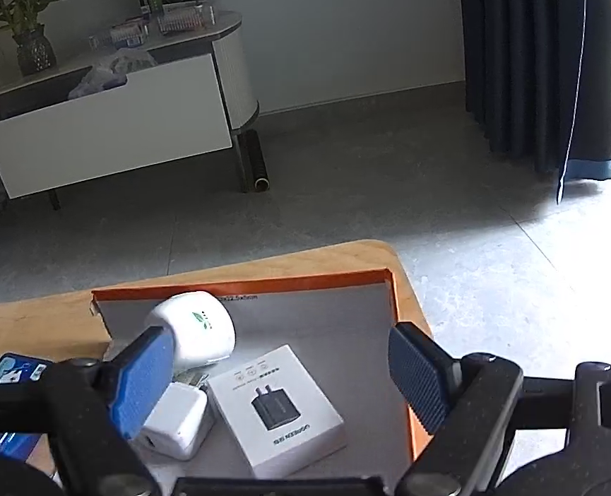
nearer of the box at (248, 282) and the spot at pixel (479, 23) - the box at (248, 282)
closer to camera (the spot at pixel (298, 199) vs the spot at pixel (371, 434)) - the spot at pixel (371, 434)
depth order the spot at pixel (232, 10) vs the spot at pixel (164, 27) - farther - the spot at pixel (232, 10)
